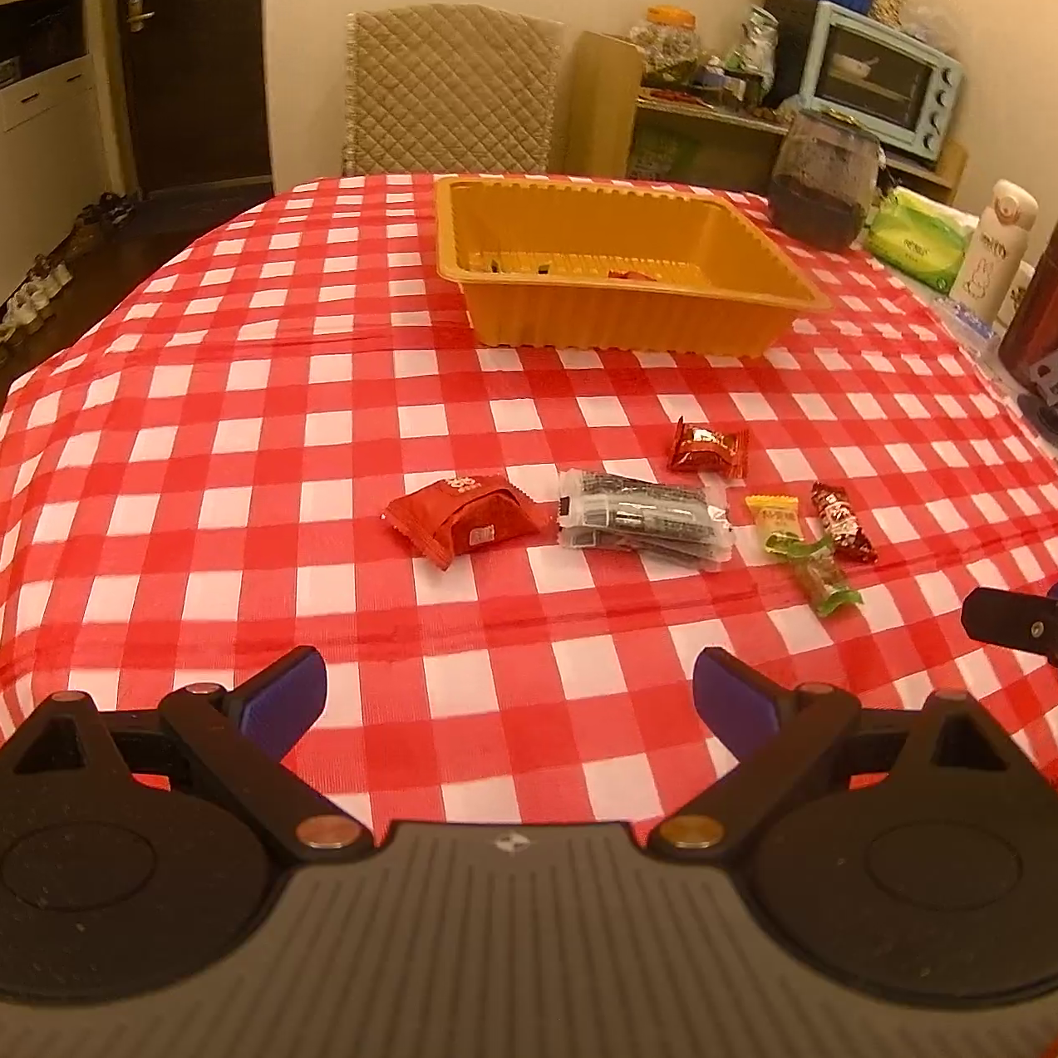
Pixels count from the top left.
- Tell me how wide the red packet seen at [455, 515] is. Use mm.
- Approx. 35 millimetres
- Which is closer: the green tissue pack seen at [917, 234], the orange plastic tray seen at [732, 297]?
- The orange plastic tray
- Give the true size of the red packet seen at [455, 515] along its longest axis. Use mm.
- Approx. 59 millimetres
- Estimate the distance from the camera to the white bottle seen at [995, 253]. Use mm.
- Approx. 497 millimetres
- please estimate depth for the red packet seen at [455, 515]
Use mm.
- Approx. 280 millimetres
